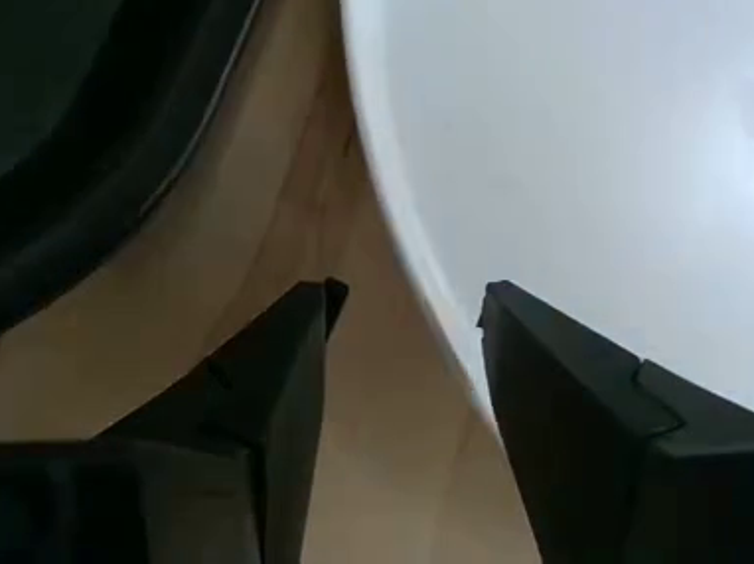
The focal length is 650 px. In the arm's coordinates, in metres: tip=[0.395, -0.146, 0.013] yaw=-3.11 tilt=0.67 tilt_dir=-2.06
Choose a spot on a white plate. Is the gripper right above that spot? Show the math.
White plate: pixel (670, 38)
Going straight down, the gripper lands at: (350, 326)
Gap right in the picture ≈ 0.093 m
Gap up in the picture ≈ 0.081 m
Picture right, in the arm's axes = (cos(yaw), sin(yaw)) = (cos(-3.11), sin(-3.11)) = (-1.000, -0.032)
Picture up, in the arm's axes = (-sin(yaw), cos(yaw)) = (0.032, -1.000)
Move = gap right × picture right + gap up × picture up = 0.093 × (-1.000, -0.032) + 0.081 × (0.032, -1.000) = (-0.090, -0.084) m
Goal = tip + move = (0.395, -0.146) + (-0.090, -0.084) = (0.305, -0.230) m
Length of the move = √((-0.090)² + (-0.084)²) = 0.123 m
Lined up (within 0.02 m)? 0.123 ≥ 0.02, so no
